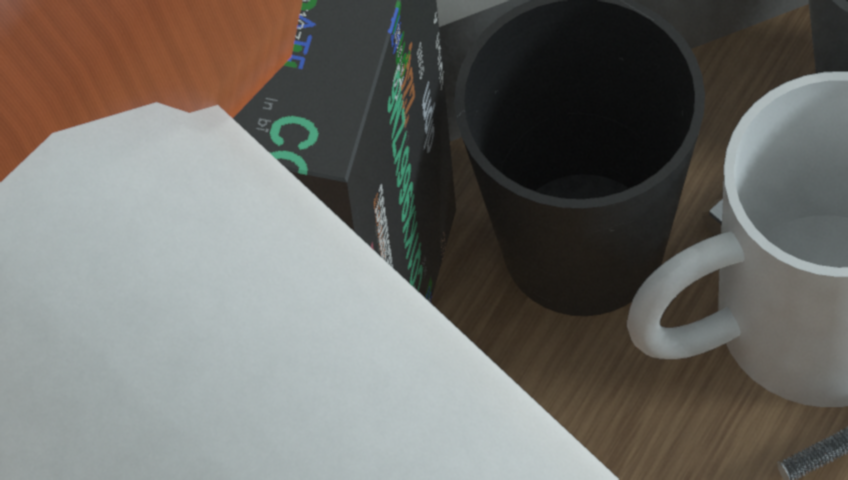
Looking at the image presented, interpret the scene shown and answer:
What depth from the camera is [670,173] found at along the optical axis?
1086 millimetres

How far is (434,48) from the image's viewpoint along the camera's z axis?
42.81 inches

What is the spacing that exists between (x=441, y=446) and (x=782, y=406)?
2.184 ft

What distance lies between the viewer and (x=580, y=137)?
1175 millimetres

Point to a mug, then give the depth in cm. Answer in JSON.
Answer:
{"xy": [758, 281], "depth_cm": 109.7}

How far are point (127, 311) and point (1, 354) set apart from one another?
18mm

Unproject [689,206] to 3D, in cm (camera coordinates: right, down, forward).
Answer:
(8.8, -1.1, 118.9)

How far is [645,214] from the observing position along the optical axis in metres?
1.102

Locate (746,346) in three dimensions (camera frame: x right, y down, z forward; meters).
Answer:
(0.103, 0.034, 1.144)

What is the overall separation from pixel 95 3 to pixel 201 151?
0.029m

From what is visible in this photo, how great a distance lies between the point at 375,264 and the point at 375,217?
0.527m

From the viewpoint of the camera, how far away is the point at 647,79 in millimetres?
1135

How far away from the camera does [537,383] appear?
1162 millimetres

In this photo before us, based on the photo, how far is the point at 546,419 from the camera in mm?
523

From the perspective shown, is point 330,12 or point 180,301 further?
point 330,12

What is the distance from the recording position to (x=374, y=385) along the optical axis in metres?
0.496

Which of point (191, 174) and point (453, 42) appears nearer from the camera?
point (191, 174)

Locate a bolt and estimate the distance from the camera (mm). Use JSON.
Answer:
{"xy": [814, 456], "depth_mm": 1131}

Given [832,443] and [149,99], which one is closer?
[149,99]
